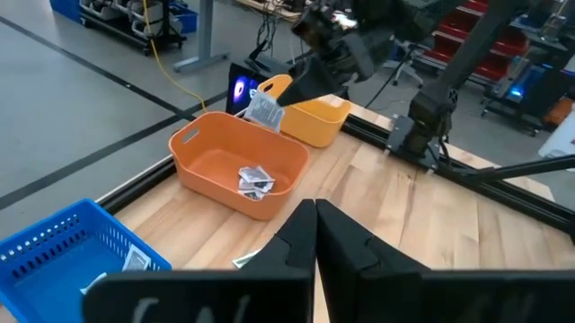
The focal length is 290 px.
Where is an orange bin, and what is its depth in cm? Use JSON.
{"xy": [222, 144], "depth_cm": 55.2}
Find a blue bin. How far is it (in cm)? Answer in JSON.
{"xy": [73, 247], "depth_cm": 35.4}
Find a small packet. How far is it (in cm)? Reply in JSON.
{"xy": [137, 263], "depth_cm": 32.7}
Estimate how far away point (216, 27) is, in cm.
360.9
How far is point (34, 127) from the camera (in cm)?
167.5
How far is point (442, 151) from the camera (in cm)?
73.5
